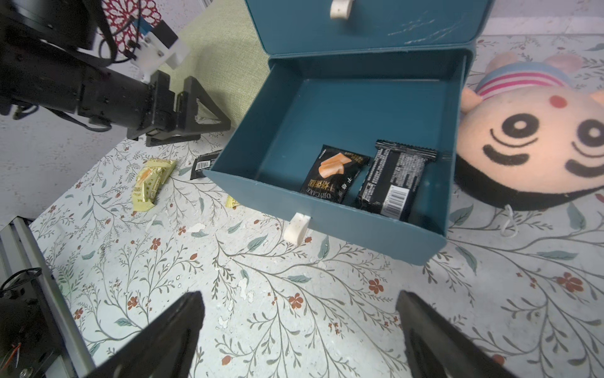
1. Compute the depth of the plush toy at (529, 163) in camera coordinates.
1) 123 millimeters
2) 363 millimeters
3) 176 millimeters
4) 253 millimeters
3
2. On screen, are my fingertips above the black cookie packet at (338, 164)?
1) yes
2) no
2
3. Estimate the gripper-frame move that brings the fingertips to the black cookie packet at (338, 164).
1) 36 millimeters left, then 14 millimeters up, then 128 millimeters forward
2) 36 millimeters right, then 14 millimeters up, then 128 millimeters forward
2
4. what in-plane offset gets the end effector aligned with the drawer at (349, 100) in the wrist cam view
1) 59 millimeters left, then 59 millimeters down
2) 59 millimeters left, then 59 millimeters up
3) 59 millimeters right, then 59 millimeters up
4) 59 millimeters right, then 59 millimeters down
3
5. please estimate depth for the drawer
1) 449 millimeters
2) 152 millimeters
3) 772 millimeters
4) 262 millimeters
4
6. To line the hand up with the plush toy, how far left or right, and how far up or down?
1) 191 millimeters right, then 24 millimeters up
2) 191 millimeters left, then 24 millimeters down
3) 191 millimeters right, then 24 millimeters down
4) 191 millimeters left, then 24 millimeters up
1
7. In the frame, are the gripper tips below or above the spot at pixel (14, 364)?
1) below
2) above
2
